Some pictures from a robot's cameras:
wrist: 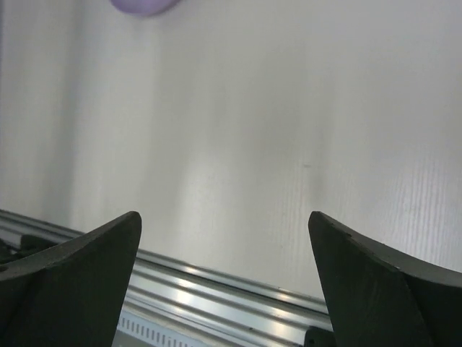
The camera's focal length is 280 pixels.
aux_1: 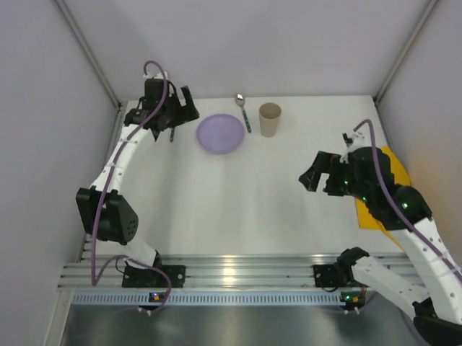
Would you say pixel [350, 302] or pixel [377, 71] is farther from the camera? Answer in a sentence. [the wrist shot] Pixel [377, 71] lies farther out.
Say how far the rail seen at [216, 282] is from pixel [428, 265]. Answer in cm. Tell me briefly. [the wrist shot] Close to 39 centimeters.
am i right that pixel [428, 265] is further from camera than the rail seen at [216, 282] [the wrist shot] No
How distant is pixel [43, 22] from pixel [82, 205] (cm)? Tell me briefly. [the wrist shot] Just about 41 centimeters.
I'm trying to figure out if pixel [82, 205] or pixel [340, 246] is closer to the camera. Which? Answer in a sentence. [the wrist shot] It's pixel [340, 246].
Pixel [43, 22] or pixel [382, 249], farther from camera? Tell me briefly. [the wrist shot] Pixel [43, 22], I'd say.
